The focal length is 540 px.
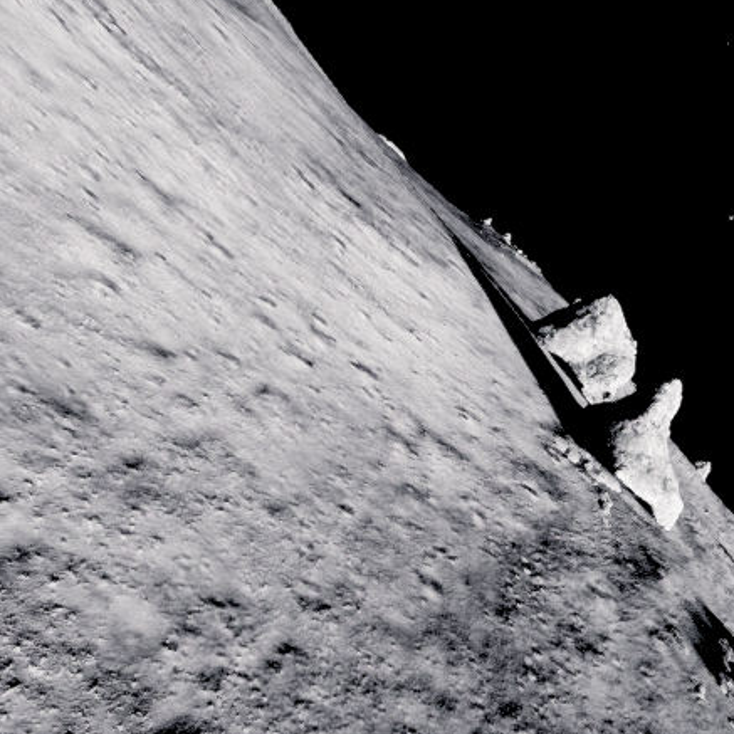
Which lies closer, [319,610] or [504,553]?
[319,610]

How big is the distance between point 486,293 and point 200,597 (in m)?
30.8

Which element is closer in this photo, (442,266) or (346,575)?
(346,575)

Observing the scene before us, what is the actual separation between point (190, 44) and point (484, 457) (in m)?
20.0

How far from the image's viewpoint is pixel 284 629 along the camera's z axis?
9.86 meters

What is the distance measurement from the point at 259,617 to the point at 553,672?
904 cm

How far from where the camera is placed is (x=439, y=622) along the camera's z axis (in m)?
12.7

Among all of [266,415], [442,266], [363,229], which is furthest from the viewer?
[442,266]

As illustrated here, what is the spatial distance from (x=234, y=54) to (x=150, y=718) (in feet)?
86.2

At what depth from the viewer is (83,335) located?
1043 cm

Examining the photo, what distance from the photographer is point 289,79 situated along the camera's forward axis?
3034cm

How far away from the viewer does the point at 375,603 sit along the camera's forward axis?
11757 mm

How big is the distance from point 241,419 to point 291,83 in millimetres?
24913

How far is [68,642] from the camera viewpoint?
7317mm

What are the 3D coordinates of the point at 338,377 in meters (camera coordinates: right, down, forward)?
(-0.81, 0.27, 16.43)

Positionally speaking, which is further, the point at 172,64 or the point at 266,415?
the point at 172,64

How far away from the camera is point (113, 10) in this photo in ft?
59.0

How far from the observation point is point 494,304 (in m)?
36.0

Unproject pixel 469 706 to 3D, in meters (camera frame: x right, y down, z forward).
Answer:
(2.22, 7.16, 11.62)

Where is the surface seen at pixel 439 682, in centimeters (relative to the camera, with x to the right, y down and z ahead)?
(156, 658, 1149)

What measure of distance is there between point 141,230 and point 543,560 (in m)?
15.6

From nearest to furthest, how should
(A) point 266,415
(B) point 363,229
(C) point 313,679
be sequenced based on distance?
(C) point 313,679 < (A) point 266,415 < (B) point 363,229

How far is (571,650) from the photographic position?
15.5 m
